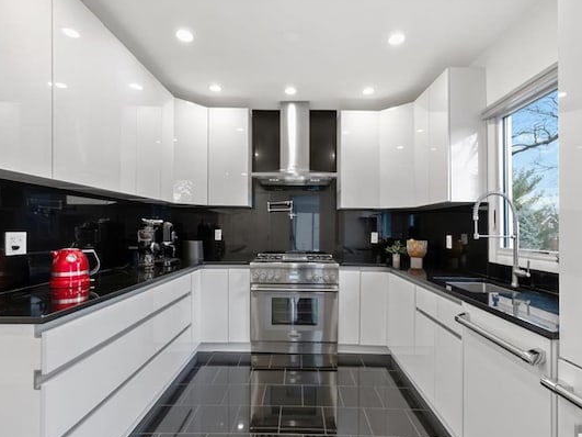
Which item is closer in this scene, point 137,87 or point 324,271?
point 137,87

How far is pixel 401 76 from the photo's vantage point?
2762mm

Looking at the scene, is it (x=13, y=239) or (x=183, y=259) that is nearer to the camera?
(x=13, y=239)

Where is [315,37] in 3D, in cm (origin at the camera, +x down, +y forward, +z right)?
(-123, 222, 16)

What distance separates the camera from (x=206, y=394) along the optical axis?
7.67 feet

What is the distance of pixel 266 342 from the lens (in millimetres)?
3039

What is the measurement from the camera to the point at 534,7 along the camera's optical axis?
1.88 m

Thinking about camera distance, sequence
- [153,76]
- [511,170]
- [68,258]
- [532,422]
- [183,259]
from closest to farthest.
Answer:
[532,422]
[68,258]
[511,170]
[153,76]
[183,259]

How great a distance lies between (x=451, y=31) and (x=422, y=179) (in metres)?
1.12

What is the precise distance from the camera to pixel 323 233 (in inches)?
143

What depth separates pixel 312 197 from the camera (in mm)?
3650

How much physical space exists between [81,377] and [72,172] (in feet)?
3.19

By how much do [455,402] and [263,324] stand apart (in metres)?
1.73

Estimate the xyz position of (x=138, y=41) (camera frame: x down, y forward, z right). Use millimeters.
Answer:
(-1249, 2309, -1074)

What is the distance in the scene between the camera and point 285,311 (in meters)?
3.04

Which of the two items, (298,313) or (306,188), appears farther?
(306,188)

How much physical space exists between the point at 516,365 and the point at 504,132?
1717 millimetres

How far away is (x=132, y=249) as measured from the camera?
289 cm

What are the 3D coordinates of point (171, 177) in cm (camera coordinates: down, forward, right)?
(-38, 305, -112)

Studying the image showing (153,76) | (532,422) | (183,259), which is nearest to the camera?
(532,422)

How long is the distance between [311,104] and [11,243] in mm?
2756

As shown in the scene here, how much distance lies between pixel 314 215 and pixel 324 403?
1.92 metres

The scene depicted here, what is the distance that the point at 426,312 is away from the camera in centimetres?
214
